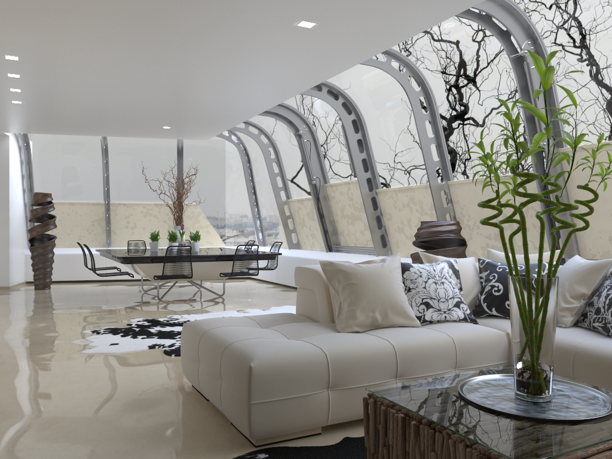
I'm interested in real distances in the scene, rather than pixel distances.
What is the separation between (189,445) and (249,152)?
9.44 m

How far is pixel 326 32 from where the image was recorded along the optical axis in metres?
4.75

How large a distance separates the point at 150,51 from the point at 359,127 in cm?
353

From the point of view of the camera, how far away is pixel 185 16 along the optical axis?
173 inches

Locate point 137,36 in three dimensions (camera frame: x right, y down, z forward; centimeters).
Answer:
(-154, -176, 483)

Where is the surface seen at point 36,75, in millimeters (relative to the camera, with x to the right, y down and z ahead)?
(-3083, -1765, 6055)

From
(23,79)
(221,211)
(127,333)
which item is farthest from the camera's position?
(221,211)

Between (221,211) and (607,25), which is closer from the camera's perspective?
(607,25)

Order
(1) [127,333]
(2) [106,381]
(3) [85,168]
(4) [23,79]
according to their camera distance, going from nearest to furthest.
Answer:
(2) [106,381] < (1) [127,333] < (4) [23,79] < (3) [85,168]

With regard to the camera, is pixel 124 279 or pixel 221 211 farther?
pixel 221 211

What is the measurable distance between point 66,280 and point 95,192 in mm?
1972

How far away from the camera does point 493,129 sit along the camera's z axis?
584 cm

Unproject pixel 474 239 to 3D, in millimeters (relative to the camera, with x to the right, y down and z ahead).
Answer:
(2062, 121, 6496)

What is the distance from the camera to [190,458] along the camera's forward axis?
8.66ft

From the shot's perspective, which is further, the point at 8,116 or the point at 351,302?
the point at 8,116

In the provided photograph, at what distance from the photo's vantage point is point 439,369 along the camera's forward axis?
3.23 metres

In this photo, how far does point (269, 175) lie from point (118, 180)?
3.49m

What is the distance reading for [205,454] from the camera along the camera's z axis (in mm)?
2682

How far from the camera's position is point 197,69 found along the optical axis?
19.1 feet

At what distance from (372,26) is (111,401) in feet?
11.9

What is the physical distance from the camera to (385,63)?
6213 millimetres

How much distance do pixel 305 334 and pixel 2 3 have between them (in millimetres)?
3479

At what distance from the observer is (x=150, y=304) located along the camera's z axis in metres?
8.01
